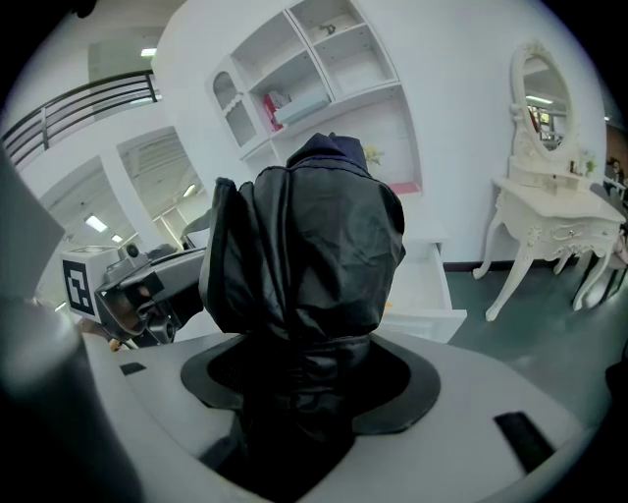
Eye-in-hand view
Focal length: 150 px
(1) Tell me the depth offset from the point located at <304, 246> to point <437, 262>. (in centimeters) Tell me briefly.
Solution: That's about 28.7cm.
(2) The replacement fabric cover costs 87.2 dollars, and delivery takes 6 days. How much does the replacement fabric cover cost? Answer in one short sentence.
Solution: The replacement fabric cover costs 87.2 dollars.
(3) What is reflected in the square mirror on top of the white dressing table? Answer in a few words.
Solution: The mirror is oval, not square.
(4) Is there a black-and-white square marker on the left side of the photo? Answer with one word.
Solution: Yes
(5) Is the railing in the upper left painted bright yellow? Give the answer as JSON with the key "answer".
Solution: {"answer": "no"}
